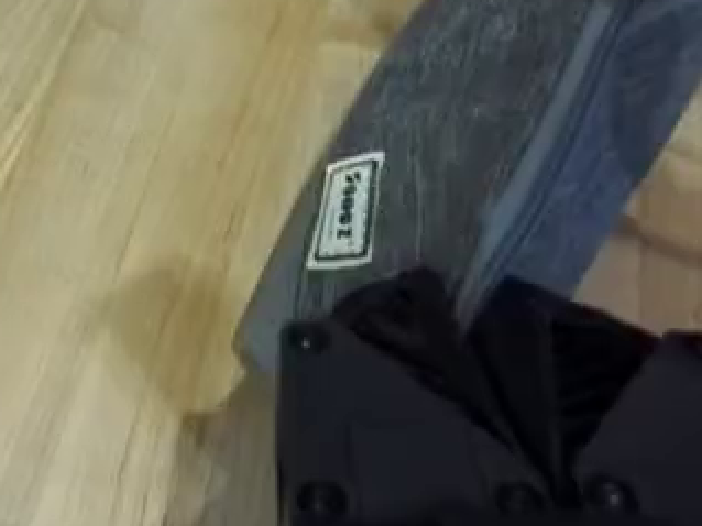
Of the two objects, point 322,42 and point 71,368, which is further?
point 322,42

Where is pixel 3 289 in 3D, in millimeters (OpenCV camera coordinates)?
(-109, 8, 242)

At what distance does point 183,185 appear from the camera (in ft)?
0.903

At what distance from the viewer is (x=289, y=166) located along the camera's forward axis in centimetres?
29.1

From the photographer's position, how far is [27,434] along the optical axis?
0.227m

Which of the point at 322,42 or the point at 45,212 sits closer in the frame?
the point at 45,212

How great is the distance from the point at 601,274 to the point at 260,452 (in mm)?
145

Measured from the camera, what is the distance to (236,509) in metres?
0.235

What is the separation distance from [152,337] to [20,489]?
58 mm

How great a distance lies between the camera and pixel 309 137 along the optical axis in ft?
0.978

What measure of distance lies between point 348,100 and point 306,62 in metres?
0.023

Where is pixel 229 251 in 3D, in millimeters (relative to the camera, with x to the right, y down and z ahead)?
(-41, -4, 270)

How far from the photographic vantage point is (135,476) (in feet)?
0.756

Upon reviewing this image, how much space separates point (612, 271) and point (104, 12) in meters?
0.216

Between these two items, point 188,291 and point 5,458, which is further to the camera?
point 188,291

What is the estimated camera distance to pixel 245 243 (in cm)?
27.2

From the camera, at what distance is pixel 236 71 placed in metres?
0.302
